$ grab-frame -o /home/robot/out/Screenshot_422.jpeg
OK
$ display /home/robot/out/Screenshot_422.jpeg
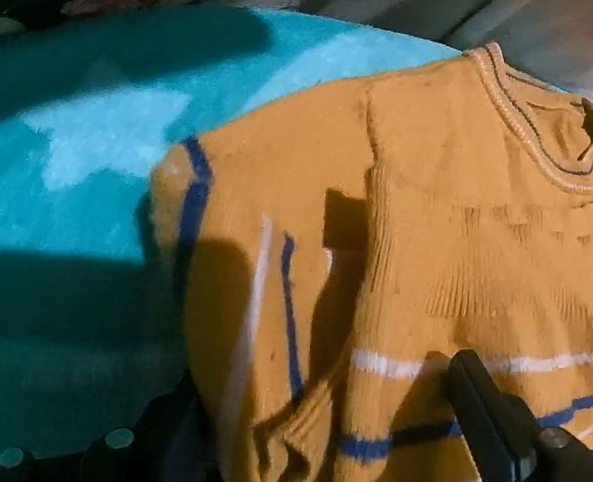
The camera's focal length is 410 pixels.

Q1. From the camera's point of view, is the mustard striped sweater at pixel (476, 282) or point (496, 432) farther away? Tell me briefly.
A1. I'd go with the mustard striped sweater at pixel (476, 282).

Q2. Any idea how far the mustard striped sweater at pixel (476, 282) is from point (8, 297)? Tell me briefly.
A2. About 15.2 cm.

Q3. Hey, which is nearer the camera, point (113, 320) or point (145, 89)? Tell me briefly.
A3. Point (113, 320) is closer to the camera.

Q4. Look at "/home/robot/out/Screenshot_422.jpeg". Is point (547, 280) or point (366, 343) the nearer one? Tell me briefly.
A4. Going with point (366, 343).

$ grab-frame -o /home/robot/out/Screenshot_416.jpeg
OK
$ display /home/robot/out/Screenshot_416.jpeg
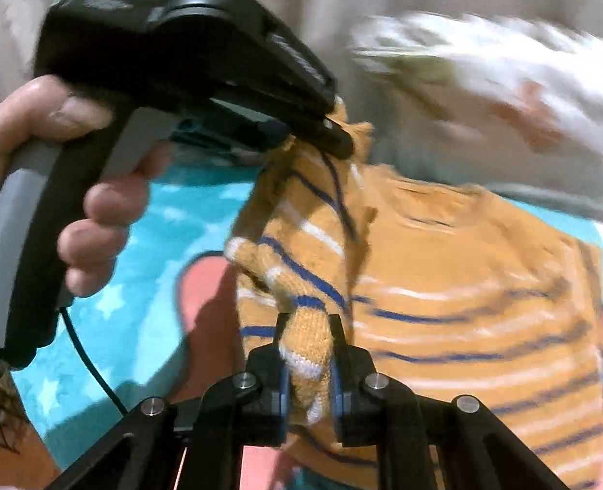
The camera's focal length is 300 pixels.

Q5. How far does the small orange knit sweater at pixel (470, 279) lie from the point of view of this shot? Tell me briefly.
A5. 21.9 cm.

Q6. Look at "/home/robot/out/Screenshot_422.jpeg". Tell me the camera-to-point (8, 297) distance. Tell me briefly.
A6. Maybe 9.9 cm.

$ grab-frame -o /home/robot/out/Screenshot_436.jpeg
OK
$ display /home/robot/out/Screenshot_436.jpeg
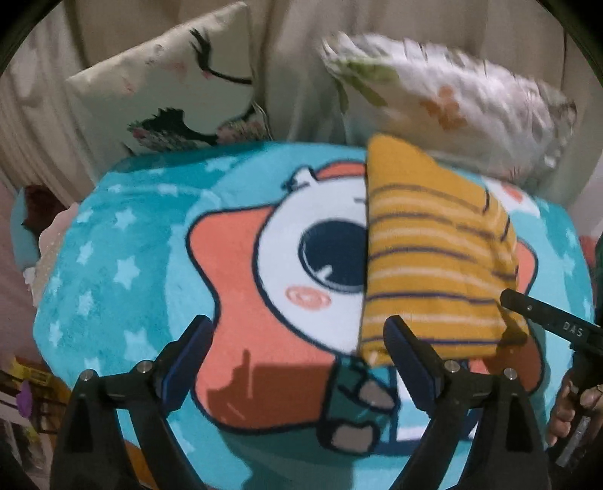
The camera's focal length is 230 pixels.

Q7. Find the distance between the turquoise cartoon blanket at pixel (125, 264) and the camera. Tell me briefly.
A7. Approximately 27.3 cm.

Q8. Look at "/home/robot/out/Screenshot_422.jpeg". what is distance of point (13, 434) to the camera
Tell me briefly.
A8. About 8.8 cm from the camera.

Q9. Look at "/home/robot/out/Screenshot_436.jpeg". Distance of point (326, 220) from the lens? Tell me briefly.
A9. Roughly 28.3 cm.

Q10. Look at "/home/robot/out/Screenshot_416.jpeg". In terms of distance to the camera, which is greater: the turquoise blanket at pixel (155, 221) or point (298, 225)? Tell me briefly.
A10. The turquoise blanket at pixel (155, 221) lies farther out.

